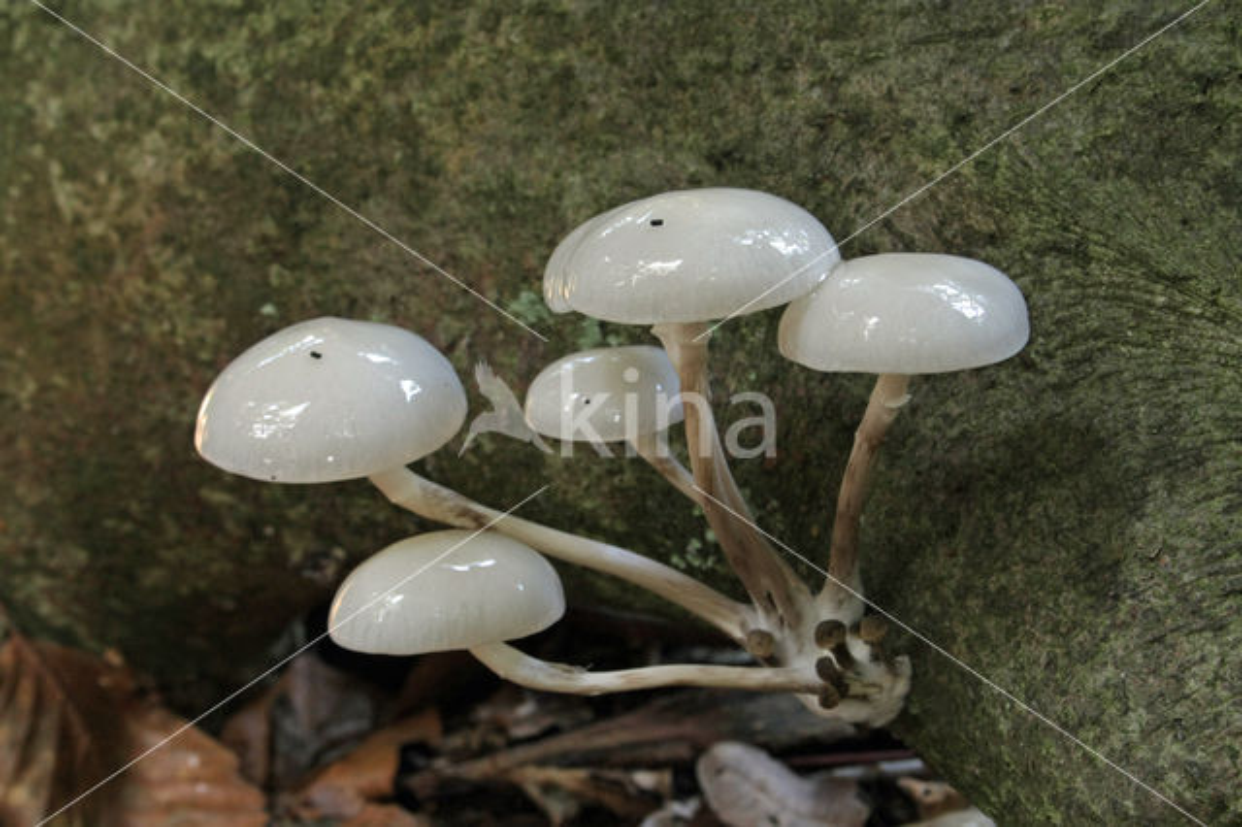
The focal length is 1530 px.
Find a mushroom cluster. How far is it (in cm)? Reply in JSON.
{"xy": [625, 404], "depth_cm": 20.2}
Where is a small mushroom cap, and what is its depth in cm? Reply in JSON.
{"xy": [687, 259], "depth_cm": 17.9}
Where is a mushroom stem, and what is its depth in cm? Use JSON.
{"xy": [569, 548], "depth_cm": 21.6}
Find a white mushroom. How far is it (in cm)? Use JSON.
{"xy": [385, 431], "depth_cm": 18.5}
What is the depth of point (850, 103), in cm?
22.5
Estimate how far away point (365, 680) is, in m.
0.312
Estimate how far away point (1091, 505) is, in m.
0.193
